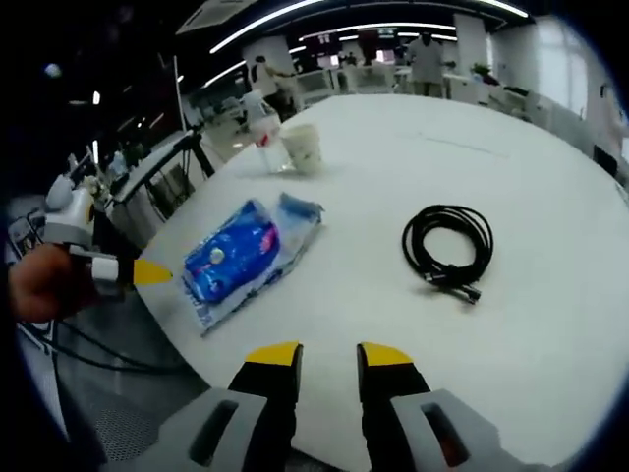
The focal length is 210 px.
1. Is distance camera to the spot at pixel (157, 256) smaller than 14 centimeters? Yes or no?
no
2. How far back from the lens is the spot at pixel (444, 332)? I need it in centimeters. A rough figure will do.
about 16 centimeters
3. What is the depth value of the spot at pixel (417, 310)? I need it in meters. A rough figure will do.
about 0.18 meters
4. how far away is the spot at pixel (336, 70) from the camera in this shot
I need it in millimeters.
about 2215 millimeters
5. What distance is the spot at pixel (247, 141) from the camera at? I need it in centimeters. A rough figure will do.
about 301 centimeters
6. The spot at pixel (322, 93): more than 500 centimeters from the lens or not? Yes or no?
no
